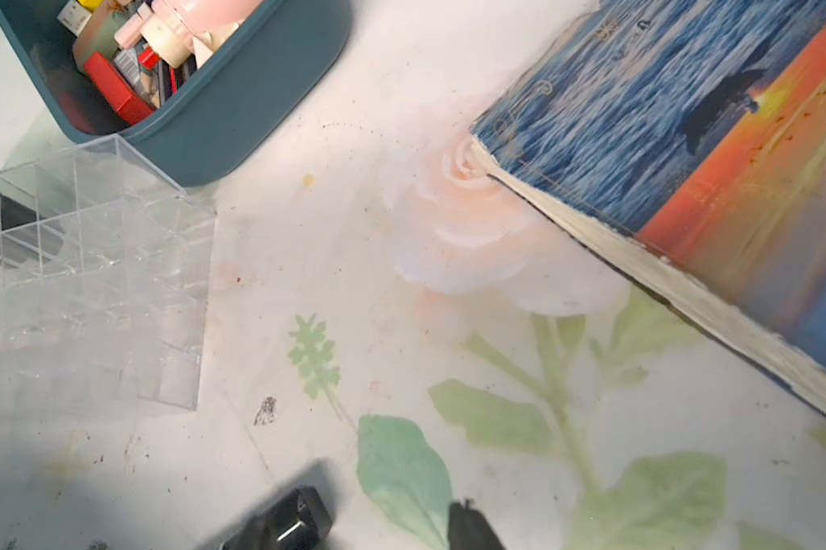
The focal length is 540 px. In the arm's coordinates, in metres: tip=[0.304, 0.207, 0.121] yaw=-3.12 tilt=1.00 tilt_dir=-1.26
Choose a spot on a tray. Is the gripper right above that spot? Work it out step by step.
Tray: pixel (239, 98)
Going straight down, the gripper lands at: (485, 532)
Offset right in the image ~ -0.090 m
Offset up in the image ~ 0.173 m
Image right, in the arm's axes = (cos(yaw), sin(yaw)) = (cos(-3.12), sin(-3.12)) = (-1.000, -0.022)
Image up, in the arm's axes = (-sin(yaw), cos(yaw)) = (0.022, -1.000)
Move = offset right * image right + offset up * image up = -0.090 * (-1.000, -0.022) + 0.173 * (0.022, -1.000) = (0.094, -0.171) m
Goal = tip + move = (0.304, 0.207) + (0.094, -0.171) = (0.398, 0.036) m
Distance to move = sqrt(0.094**2 + (-0.171)**2) = 0.195 m
Lined up (within 0.02 m)? 0.195 >= 0.02, so no
